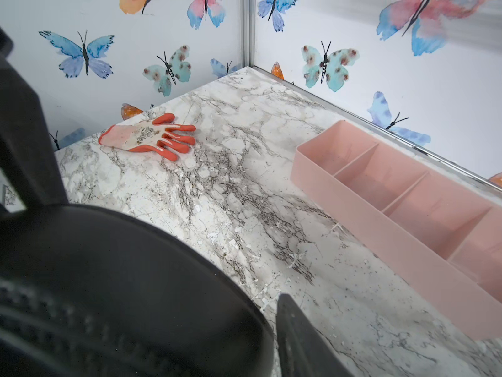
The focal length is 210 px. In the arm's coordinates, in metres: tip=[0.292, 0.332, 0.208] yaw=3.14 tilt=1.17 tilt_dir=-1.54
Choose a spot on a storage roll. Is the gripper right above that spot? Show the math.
Storage roll: at (359, 215)
Spot straight below the gripper: (234, 353)
Error right in the image ≈ 0.176 m
Error up in the image ≈ 0.139 m
Image right, in the arm's axes = (cos(yaw), sin(yaw)) = (cos(3.14), sin(3.14)) = (-1.000, 0.002)
Image up, in the arm's axes = (-sin(yaw), cos(yaw)) = (-0.002, -1.000)
Move = error right * image right + error up * image up = 0.176 * (-1.000, 0.002) + 0.139 * (-0.002, -1.000) = (-0.176, -0.139) m
Goal = tip + move = (0.292, 0.332) + (-0.176, -0.139) = (0.116, 0.193) m
Distance to move = sqrt((-0.176)^2 + (-0.139)^2) = 0.224 m
Lined up (within 0.02 m)? 0.224 >= 0.02, so no
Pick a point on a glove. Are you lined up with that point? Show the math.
Glove: at (146, 135)
Spot straight below the gripper: (234, 353)
Error right in the image ≈ -0.187 m
Error up in the image ≈ 0.369 m
Image right, in the arm's axes = (cos(yaw), sin(yaw)) = (cos(3.14), sin(3.14)) = (-1.000, 0.002)
Image up, in the arm's axes = (-sin(yaw), cos(yaw)) = (-0.002, -1.000)
Move = error right * image right + error up * image up = -0.187 * (-1.000, 0.002) + 0.369 * (-0.002, -1.000) = (0.186, -0.369) m
Goal = tip + move = (0.292, 0.332) + (0.186, -0.369) = (0.478, -0.037) m
Distance to move = sqrt(0.186^2 + (-0.369)^2) = 0.413 m
Lined up (within 0.02 m)? 0.413 >= 0.02, so no
